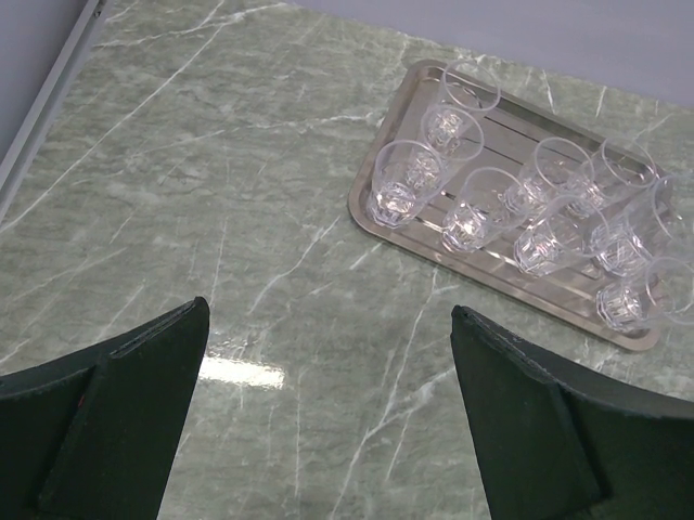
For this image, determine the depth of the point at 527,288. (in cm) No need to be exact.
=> 43 cm
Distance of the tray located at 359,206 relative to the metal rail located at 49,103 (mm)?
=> 329 mm
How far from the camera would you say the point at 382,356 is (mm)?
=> 381 mm
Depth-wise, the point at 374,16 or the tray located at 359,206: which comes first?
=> The tray located at 359,206
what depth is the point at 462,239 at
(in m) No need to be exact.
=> 0.43 m
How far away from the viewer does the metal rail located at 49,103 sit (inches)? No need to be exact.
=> 17 in
